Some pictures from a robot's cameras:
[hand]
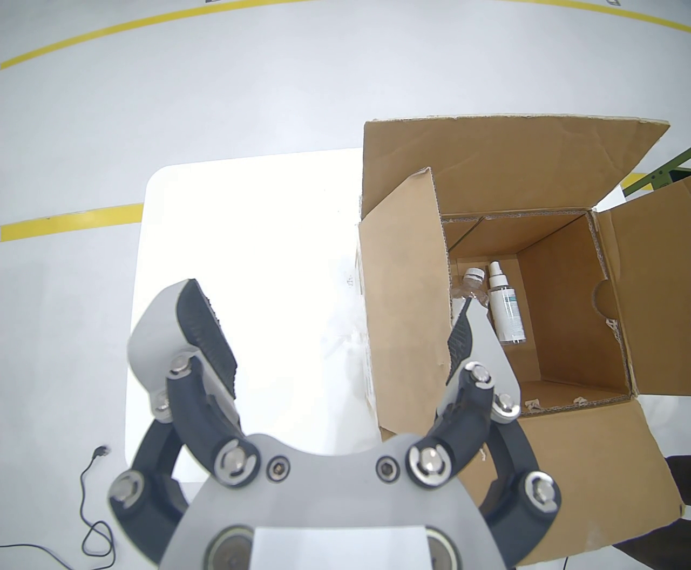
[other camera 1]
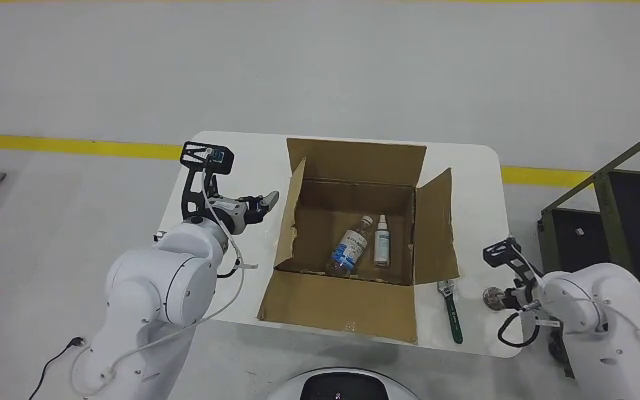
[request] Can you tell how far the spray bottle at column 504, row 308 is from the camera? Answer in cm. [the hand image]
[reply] roughly 41.4 cm
